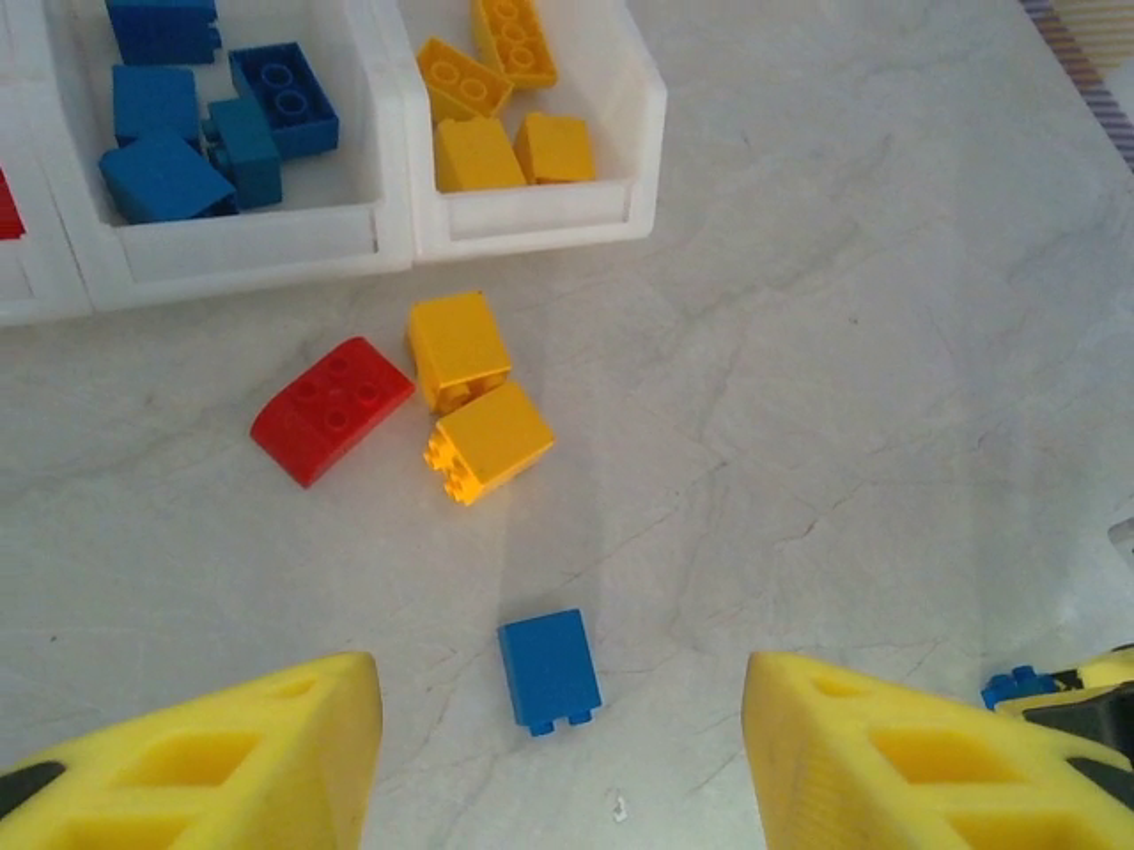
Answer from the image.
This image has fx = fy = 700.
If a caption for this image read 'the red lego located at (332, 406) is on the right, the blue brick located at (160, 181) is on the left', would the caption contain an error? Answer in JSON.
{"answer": "no"}
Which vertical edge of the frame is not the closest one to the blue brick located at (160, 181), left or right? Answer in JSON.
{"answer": "right"}
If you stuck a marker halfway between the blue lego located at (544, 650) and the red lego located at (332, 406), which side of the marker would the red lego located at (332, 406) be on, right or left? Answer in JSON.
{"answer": "left"}
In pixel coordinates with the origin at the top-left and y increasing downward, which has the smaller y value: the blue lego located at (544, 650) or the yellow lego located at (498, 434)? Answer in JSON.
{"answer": "the yellow lego"}
